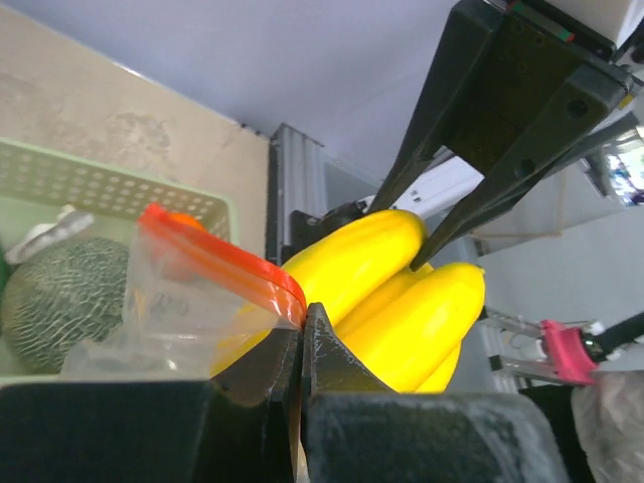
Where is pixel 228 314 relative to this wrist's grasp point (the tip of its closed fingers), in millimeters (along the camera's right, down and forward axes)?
(-23, -3, -26)

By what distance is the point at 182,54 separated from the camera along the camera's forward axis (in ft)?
2.00

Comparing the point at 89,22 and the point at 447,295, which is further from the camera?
the point at 89,22

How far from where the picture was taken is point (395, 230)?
200 mm

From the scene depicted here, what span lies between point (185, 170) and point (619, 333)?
994 mm

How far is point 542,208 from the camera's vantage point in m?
2.61

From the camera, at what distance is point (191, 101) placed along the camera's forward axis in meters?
0.64

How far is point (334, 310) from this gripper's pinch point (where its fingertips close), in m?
0.02

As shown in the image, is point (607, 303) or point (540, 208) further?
point (540, 208)

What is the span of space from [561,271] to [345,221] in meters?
2.30

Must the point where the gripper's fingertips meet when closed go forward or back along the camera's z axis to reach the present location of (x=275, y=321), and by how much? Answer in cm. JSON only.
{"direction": "back", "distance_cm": 3.2}

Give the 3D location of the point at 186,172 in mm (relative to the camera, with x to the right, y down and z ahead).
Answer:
(-201, -103, 558)

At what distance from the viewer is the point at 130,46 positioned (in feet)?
1.94

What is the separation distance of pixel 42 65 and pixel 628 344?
1.22 m

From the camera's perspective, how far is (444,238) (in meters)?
0.21

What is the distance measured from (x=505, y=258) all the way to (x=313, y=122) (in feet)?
7.48

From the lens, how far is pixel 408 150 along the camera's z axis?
0.681 ft

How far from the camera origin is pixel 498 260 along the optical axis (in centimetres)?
266.9

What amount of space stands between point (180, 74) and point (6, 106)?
0.26m

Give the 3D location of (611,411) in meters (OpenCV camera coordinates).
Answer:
(0.661, 0.386, 0.899)

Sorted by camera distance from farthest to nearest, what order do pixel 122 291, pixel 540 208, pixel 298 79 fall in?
pixel 540 208 → pixel 298 79 → pixel 122 291

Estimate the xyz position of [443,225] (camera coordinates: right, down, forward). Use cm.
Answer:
(6.1, -1.0, 20.6)

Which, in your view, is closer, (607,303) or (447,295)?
(447,295)

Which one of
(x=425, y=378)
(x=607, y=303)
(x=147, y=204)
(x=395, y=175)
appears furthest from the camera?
(x=607, y=303)

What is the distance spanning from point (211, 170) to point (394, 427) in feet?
1.98

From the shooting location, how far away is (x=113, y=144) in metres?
0.50

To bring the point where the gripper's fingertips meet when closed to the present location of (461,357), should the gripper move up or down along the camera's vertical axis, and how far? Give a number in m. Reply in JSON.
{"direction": "down", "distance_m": 0.197}
